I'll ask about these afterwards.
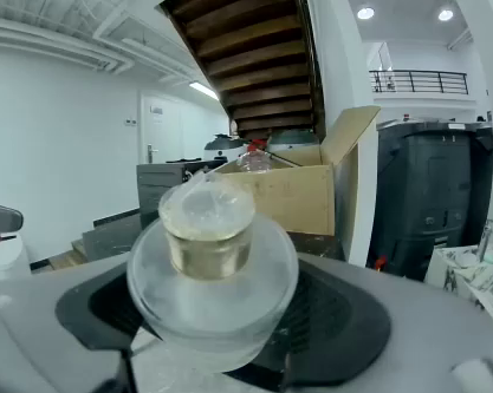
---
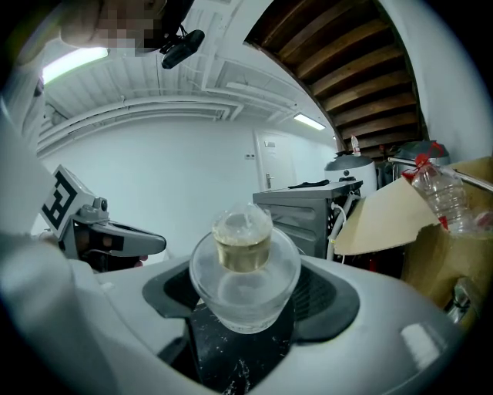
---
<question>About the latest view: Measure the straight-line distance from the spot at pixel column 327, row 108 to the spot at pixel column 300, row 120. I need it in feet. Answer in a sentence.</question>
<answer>Between the spot at pixel column 327, row 108 and the spot at pixel column 300, row 120, the distance is 4.1 feet.</answer>
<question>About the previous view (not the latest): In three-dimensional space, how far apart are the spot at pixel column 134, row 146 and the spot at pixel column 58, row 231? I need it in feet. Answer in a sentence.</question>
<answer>A string stretched from the spot at pixel column 134, row 146 to the spot at pixel column 58, row 231 would measure 5.5 feet.</answer>
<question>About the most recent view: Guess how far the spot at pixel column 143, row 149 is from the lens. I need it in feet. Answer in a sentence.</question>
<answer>Along the camera's viewing axis, the spot at pixel column 143, row 149 is 4.5 feet out.</answer>
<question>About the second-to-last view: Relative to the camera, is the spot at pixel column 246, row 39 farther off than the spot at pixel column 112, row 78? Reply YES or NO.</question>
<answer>NO</answer>
